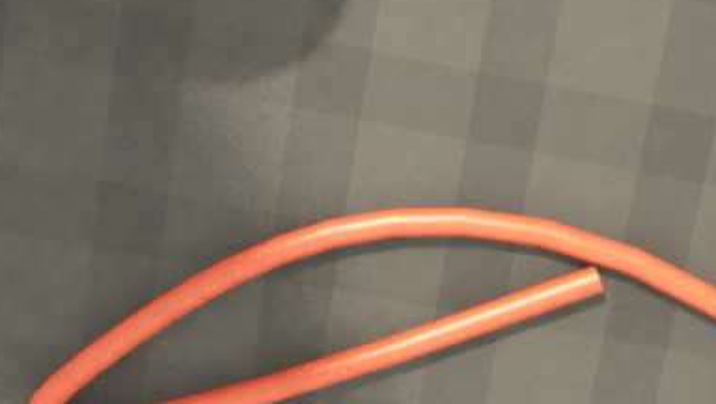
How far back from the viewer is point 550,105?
173 millimetres

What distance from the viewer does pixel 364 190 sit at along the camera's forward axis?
0.183 meters

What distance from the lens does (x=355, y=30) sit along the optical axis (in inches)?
7.07

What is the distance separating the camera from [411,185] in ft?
0.592

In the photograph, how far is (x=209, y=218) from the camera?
190mm

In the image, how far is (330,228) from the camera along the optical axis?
7.04 inches

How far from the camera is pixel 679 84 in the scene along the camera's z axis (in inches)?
6.57

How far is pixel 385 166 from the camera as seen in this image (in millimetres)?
181

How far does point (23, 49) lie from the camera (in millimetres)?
194
